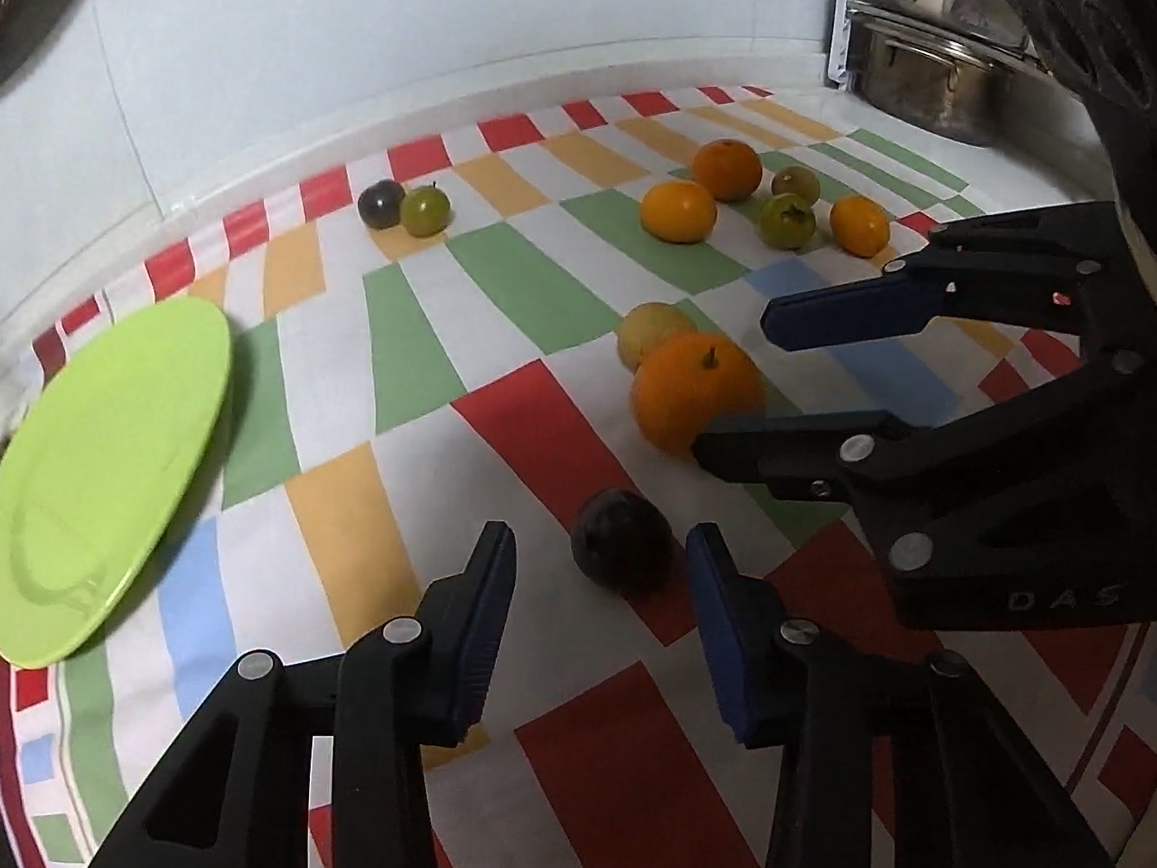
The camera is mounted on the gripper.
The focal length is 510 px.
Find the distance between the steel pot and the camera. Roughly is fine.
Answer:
15 inches
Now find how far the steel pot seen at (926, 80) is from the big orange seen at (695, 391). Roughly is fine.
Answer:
21 inches
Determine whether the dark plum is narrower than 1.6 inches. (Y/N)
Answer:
Y
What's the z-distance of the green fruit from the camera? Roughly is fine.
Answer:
10 inches
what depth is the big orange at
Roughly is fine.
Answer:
5 inches
